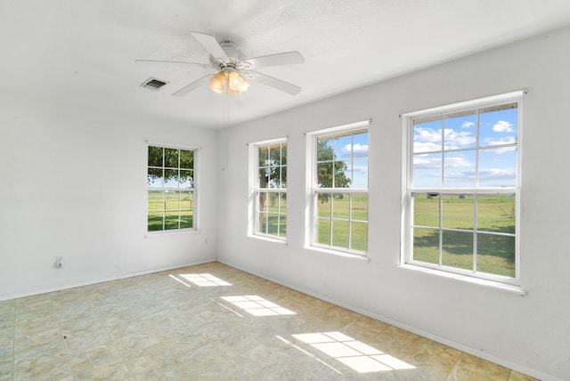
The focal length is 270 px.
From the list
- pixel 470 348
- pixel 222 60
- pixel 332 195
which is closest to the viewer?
pixel 222 60

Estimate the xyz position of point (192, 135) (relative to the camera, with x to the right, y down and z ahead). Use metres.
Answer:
(-1.74, -1.04, 5.14)

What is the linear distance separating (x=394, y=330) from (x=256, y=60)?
282 centimetres

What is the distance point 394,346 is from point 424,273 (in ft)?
2.40

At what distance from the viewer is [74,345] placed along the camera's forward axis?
2.47 m

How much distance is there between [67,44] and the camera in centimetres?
225

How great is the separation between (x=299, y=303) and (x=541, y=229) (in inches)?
99.1

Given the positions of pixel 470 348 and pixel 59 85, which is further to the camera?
pixel 59 85

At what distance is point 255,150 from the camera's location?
4.84 metres

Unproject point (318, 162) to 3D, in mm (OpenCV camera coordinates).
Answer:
(470, -395, 3828)

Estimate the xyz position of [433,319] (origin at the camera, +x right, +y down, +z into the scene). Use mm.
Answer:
(1414, 1227, 2596)

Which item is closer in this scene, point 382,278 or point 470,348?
point 470,348

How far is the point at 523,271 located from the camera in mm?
2156

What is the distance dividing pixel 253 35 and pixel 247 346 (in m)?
2.65

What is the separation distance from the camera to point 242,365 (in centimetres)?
223

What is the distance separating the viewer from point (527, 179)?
215 centimetres

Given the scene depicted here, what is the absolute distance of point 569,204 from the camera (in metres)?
1.98

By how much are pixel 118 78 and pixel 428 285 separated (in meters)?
3.84

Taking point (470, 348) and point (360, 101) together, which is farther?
point (360, 101)

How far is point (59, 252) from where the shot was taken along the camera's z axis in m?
3.85

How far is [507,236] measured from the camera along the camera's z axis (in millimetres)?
2330

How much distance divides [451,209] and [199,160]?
4.26 m

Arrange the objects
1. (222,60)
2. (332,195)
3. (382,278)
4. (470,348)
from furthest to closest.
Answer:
(332,195) > (382,278) > (470,348) > (222,60)
